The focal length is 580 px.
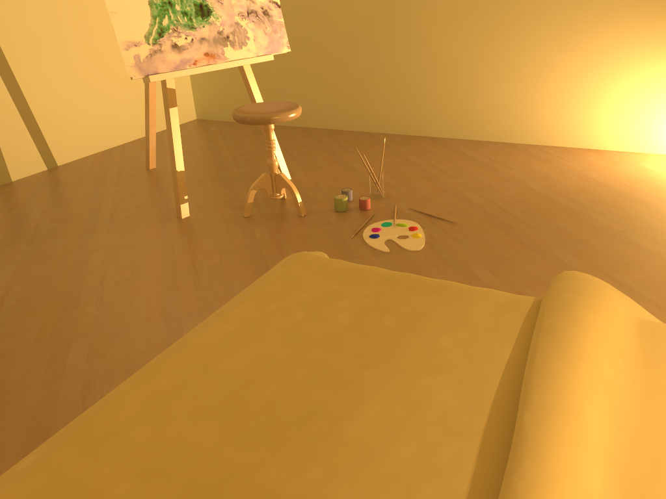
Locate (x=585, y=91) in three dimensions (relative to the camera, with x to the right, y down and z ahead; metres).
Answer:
(1.61, -1.01, 3.68)

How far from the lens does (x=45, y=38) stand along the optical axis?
3935 mm

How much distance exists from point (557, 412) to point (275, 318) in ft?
2.14

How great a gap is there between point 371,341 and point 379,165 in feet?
8.64

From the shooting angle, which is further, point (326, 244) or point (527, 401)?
point (326, 244)

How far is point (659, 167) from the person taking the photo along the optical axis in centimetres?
340

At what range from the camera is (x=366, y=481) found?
35.1 inches

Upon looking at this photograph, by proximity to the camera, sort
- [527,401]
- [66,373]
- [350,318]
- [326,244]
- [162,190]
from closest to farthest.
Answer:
[527,401] < [350,318] < [66,373] < [326,244] < [162,190]

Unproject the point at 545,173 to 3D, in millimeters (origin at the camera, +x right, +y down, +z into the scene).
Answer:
(1256, -448, 3411)

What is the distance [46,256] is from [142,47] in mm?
1108

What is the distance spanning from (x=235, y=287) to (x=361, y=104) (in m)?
2.55

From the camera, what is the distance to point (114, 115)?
4.53 meters

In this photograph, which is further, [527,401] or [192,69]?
[192,69]

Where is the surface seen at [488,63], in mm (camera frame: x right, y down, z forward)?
(1049, -1256, 3901)

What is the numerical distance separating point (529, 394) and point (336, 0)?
389 cm

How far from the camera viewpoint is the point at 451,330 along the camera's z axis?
4.10 ft

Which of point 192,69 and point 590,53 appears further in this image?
point 590,53

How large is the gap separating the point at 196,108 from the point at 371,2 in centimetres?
199

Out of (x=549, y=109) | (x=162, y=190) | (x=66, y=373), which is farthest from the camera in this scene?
(x=549, y=109)

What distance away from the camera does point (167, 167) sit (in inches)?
156

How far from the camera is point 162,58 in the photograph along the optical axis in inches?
113

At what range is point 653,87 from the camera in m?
3.49

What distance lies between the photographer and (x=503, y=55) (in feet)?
12.6
